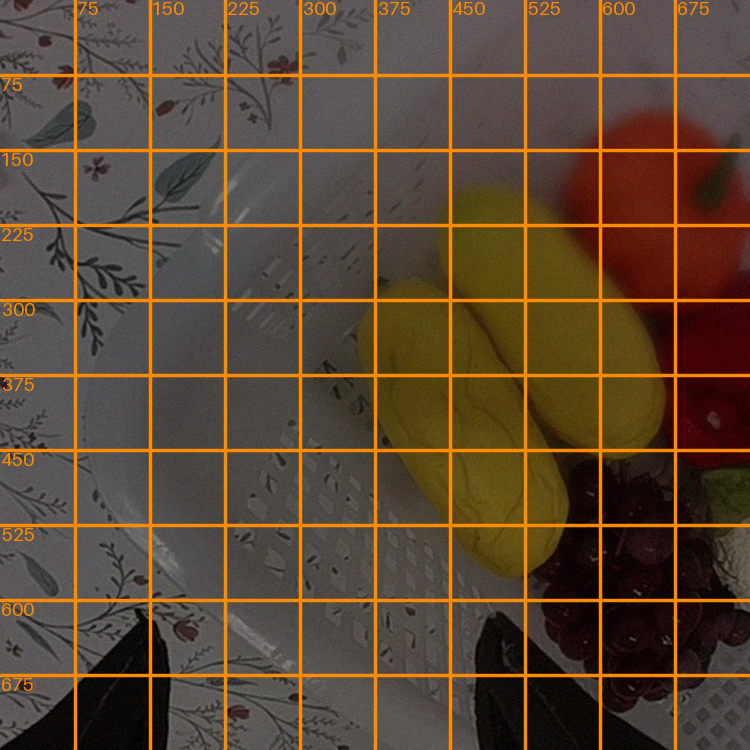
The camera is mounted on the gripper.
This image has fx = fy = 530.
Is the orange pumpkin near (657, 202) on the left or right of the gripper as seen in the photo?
right
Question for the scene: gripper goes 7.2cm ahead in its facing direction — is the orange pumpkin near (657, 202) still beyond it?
yes
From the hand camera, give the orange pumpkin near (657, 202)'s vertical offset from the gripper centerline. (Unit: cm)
7.6 up
